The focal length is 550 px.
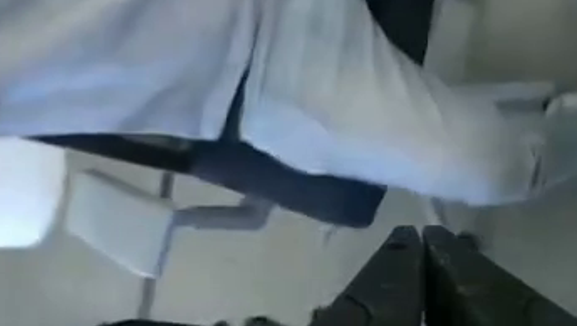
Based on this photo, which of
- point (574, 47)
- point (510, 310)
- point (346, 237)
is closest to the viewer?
point (510, 310)

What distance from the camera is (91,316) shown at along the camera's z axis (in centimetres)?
222.7

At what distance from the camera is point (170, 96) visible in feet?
2.480

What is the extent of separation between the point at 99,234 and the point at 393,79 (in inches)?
17.77

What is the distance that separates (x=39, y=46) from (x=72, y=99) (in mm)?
79

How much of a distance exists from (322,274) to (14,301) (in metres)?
1.904

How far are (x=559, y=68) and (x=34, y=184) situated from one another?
1.473 m

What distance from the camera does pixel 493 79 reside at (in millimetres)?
1201

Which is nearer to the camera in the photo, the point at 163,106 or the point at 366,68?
the point at 366,68

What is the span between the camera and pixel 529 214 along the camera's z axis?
1039 millimetres

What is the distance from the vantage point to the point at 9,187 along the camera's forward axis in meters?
1.665

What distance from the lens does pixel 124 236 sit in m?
0.746

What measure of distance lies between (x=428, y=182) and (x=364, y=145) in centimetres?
9.5

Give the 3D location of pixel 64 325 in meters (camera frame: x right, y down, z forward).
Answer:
(-0.903, 0.662, 2.370)

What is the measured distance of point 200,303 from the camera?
69.69 inches

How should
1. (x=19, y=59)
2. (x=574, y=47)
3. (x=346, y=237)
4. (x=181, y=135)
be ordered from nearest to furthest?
1. (x=19, y=59)
2. (x=181, y=135)
3. (x=574, y=47)
4. (x=346, y=237)

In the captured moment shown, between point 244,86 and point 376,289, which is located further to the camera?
point 244,86

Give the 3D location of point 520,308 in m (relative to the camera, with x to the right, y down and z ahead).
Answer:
(0.030, 0.019, 0.066)

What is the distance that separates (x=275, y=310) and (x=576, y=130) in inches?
40.61

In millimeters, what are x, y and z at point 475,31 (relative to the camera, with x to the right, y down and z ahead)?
(448, -315, 1247)

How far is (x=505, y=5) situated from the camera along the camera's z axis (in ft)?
3.939

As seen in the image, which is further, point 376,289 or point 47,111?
point 47,111

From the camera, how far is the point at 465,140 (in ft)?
2.151
